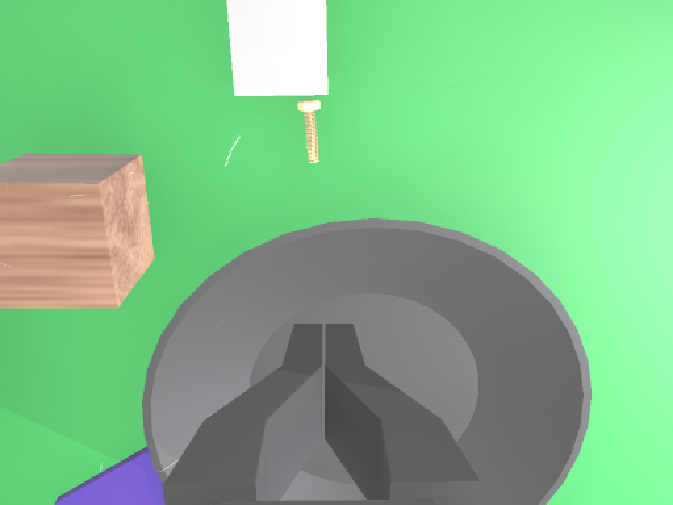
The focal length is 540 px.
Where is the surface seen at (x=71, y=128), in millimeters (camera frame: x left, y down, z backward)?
(88, -41, -178)

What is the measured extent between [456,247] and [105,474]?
0.177m

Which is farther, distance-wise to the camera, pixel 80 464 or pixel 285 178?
pixel 80 464

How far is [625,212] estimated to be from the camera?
0.638 feet

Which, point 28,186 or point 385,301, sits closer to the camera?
point 28,186

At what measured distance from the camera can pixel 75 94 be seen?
17.4 cm

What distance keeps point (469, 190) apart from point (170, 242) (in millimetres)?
109

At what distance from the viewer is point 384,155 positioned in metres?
0.184

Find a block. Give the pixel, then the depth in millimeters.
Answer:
(72, 229), 151 millimeters

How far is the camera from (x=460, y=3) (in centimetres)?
16.7

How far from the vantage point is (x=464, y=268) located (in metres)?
0.182

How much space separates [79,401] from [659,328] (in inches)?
9.27

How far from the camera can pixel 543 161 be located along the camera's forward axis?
186 mm

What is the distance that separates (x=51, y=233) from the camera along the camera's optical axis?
15.1 cm

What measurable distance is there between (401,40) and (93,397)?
181 millimetres

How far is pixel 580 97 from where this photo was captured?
7.03 inches

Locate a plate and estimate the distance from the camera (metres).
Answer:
[409, 330], 0.206 metres

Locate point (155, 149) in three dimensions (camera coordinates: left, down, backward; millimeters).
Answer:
(61, -35, -181)

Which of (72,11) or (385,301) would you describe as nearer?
(72,11)

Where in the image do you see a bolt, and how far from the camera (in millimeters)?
[310, 128], 175 millimeters
